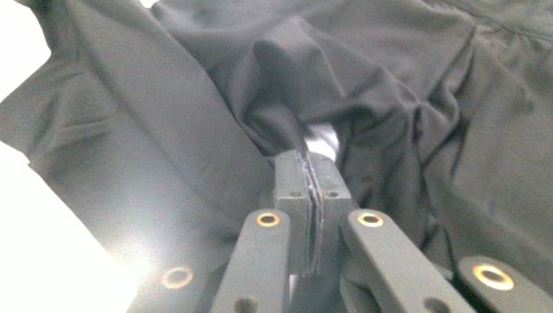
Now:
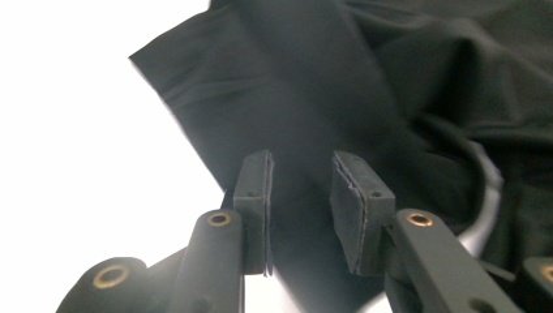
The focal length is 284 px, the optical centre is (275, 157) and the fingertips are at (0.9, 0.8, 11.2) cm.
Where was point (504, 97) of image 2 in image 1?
[328, 80]
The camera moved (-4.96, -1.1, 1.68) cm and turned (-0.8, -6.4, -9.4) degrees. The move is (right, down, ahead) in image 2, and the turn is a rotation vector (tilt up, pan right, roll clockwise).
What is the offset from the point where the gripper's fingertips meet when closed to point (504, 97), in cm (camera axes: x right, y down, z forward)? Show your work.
Same point in image 1: (328, 80)
Lens distortion: small
Corrected for the turn = (328, 80) rotated by (0.8, 6.4, 9.4) degrees = (375, 86)
Shift in x = 375 - 504 = -129 px
Pixels from centre = 375 - 275 = 100 px
Depth = (focal length * move right - pixels from centre * move ahead) / shift = (284 * (-4.96) - 100 * 1.68) / (-129) = (-1408.64 - 168) / (-129) = -1576.64 / (-129) = 12.2 cm
Right of the camera = (x - centre x) * depth / focal length = (504 - 275) * 12.2 / 284 = 9.8 cm
Down from the camera = (y - centre y) * depth / focal length = (97 - 157) * 12.2 / 284 = -2.6 cm
Offset = (right, down, depth) - fingertips = (9.8, -2.6, 12.2) - (0.9, 0.8, 11.2) = (8.9, -3.4, 1.0) cm
Would the fingertips close on that exact spot? no
